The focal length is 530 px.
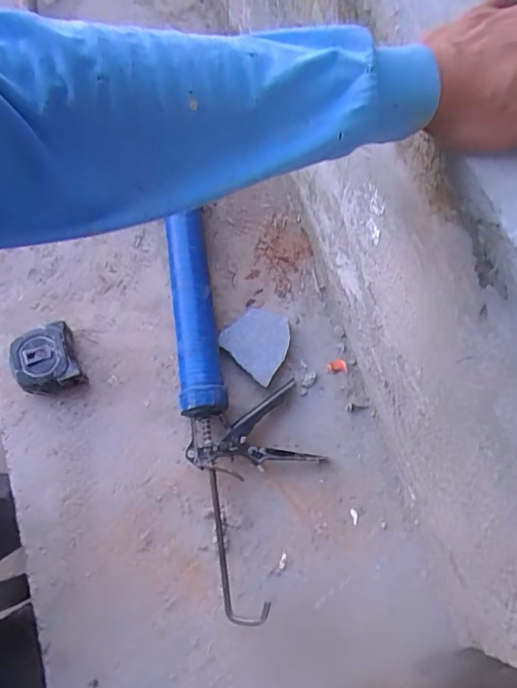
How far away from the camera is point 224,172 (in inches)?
11.99

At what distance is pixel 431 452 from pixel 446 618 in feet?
0.681

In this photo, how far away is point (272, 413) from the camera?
691mm

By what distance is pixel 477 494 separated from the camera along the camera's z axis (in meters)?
0.490

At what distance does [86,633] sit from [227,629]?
163 millimetres

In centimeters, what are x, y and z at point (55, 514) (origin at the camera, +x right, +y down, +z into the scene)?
(-24.9, 20.9, 65.1)

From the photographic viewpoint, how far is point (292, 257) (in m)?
0.764

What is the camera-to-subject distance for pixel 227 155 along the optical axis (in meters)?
0.301

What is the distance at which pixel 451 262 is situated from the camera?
1.343ft

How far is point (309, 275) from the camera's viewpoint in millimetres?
759

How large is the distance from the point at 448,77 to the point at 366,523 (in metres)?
0.506

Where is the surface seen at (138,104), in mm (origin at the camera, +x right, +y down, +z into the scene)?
(-64, -128, 283)

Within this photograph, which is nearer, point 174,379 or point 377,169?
point 377,169

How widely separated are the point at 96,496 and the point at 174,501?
99 mm

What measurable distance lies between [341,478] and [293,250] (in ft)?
1.067

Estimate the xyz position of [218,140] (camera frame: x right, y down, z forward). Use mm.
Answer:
(-22, -115, 300)

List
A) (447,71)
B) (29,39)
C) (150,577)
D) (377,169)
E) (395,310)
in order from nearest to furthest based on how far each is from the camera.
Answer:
(29,39) → (447,71) → (377,169) → (395,310) → (150,577)

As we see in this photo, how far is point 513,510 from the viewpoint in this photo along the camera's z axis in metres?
0.434

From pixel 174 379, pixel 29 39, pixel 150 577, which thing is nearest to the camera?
pixel 29 39

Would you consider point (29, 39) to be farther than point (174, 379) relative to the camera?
No

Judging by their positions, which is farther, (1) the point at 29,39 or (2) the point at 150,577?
(2) the point at 150,577

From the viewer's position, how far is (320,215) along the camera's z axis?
2.275 feet

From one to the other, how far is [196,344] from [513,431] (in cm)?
38.1
